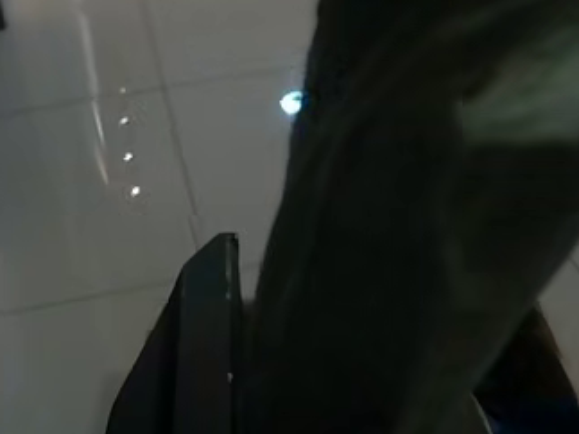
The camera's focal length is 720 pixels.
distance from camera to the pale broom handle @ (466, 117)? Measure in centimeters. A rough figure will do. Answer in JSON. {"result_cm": 6}
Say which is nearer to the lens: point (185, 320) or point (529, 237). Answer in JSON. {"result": "point (529, 237)"}
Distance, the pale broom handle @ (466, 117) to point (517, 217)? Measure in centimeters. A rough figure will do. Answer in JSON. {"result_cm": 1}
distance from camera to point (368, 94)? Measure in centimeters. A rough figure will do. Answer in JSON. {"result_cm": 6}
